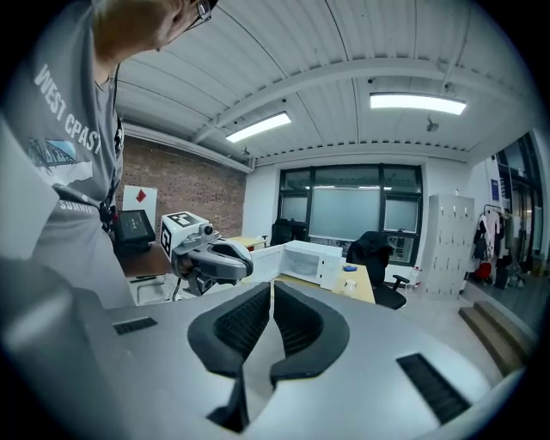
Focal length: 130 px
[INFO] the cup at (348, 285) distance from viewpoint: 73 centimeters
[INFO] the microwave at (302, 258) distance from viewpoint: 115 centimeters
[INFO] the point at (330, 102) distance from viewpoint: 141 centimeters
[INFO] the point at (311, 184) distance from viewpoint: 332 centimeters
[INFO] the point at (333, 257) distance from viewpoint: 80 centimeters
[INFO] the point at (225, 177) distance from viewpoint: 347 centimeters
